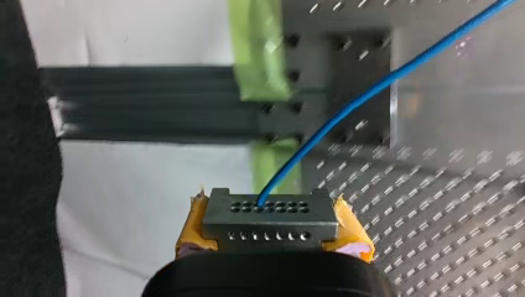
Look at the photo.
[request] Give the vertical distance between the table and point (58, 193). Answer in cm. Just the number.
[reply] 0.0
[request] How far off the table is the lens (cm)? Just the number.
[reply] 32.1
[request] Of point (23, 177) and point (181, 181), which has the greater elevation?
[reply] point (23, 177)
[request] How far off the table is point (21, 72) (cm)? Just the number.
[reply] 2.0
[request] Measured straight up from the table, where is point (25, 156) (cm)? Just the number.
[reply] 4.1
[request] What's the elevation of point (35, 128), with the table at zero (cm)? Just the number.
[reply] 2.3
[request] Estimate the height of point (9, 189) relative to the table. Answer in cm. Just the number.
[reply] 6.6
